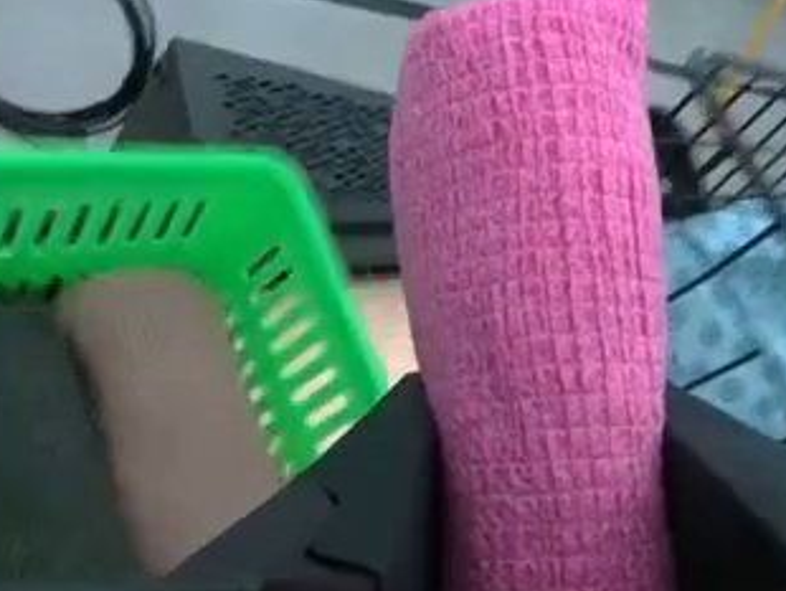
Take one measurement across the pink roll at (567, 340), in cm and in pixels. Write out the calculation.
Physical span ≈ 2.7 cm
Edge pixels: (417, 350), (665, 334)
Span in pixels = √((665 - 417)² + (350 - 334)²) = 249 px
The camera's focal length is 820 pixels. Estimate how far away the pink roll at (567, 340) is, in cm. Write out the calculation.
Distance from the camera = focal length × physical span / span in pixels = 820 × 2.7 / 249 = 8.9 cm
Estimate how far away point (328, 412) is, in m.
0.192
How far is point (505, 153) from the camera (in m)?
0.087
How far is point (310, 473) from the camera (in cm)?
7.5
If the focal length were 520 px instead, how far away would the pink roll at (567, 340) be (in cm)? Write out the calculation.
Distance from the camera = focal length × physical span / span in pixels = 520 × 2.7 / 249 = 5.6 cm
